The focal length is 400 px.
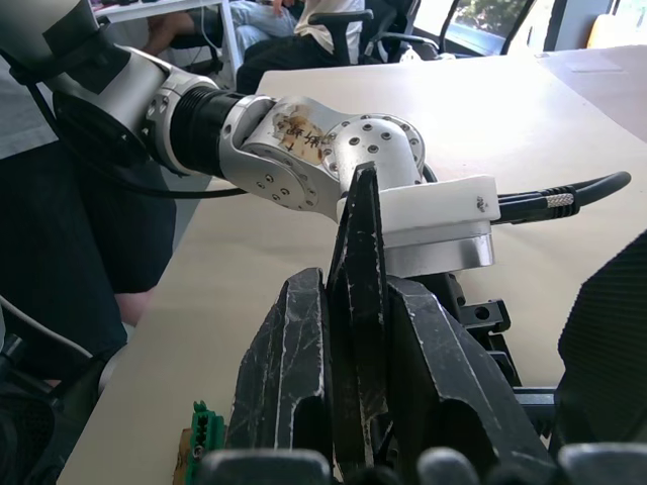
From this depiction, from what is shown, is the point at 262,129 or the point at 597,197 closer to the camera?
the point at 597,197

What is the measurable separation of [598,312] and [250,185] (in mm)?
199

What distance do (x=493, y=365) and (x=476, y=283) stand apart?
0.608 ft

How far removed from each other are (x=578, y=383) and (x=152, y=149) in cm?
26.1

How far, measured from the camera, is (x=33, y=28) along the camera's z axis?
0.21m

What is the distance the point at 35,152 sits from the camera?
500 millimetres

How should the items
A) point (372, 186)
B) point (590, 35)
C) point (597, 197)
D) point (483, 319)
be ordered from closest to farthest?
point (372, 186) < point (597, 197) < point (483, 319) < point (590, 35)

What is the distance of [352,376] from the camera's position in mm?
77

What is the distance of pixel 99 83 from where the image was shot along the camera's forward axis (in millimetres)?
239

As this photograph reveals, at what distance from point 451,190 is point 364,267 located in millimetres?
57

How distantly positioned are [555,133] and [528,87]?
140mm

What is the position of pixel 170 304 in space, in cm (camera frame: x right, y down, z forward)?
(-9.8, 4.1, 24.4)

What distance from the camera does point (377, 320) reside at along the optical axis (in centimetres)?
7.5

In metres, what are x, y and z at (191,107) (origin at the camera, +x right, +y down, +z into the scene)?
(-0.084, -0.080, 0.243)

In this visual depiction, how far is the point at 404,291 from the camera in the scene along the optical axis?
80 millimetres

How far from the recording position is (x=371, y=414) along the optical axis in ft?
0.25

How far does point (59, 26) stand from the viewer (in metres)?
0.21

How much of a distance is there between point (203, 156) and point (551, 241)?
233 mm

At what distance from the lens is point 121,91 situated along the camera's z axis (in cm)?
24.4

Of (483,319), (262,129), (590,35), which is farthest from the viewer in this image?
(590,35)

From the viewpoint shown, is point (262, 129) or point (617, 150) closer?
point (262, 129)

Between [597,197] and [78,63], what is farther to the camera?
[78,63]

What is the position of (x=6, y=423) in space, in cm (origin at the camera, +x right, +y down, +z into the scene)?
(-21.3, 12.3, 25.8)
